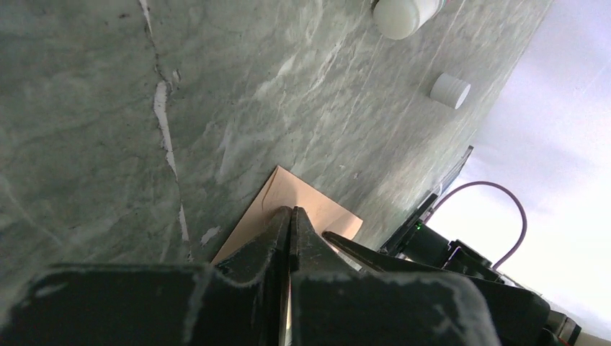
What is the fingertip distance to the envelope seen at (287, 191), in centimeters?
The gap from the gripper tips to the envelope seen at (287, 191) is around 1.2cm.

